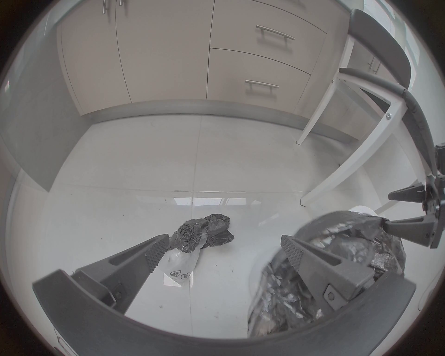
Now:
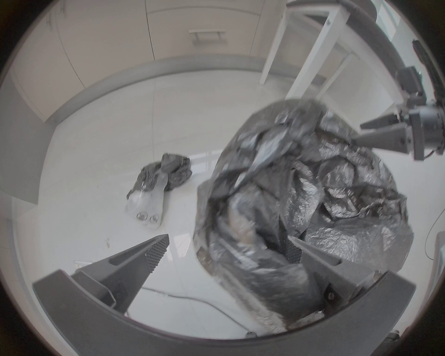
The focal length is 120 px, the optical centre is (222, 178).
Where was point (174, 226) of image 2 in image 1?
[201, 283]
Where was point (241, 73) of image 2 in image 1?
[280, 128]
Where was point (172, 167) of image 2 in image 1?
[217, 232]
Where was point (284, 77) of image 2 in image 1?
[317, 136]
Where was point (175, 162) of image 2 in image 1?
[221, 229]
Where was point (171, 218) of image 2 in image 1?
[200, 275]
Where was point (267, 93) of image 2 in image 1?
[303, 154]
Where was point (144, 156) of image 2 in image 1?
[182, 202]
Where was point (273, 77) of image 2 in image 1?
[308, 135]
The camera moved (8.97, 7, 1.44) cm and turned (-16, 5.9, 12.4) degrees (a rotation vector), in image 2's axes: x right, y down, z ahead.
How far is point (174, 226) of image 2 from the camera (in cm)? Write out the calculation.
Same point in image 1: (201, 283)
Lens distortion: too large to triangulate
Depth by eye ≈ 27.1 cm
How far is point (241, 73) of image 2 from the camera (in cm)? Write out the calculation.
Same point in image 1: (280, 128)
Lens distortion: too large to triangulate
Depth by eye ≈ 54.1 cm
